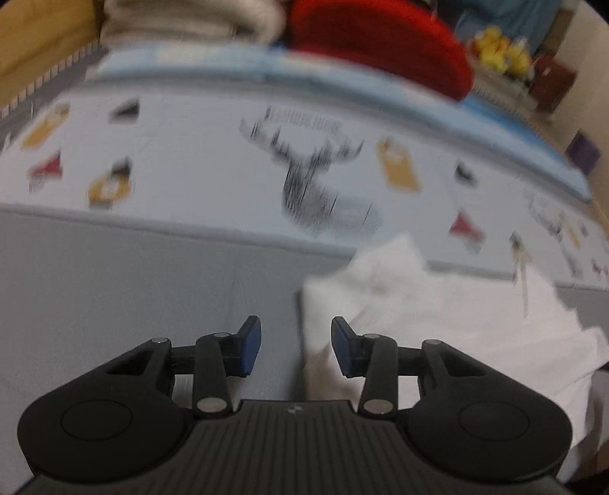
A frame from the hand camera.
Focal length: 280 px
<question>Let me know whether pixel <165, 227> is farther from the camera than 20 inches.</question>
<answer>no</answer>
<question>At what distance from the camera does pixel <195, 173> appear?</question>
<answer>31.1 centimetres</answer>
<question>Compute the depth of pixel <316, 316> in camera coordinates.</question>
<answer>24.0 centimetres</answer>
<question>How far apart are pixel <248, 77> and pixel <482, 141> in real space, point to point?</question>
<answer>59.7 centimetres</answer>
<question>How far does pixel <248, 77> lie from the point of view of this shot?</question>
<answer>49.3 centimetres</answer>
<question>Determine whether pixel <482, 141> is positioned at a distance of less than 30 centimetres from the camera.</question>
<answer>no</answer>
